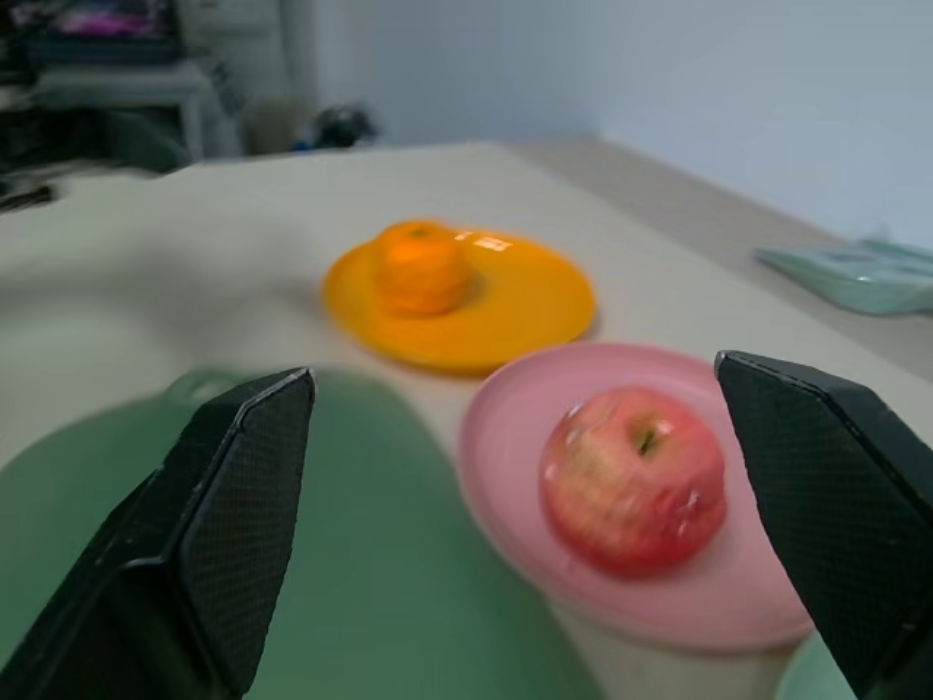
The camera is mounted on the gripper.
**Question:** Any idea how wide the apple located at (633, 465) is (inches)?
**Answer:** 3.1

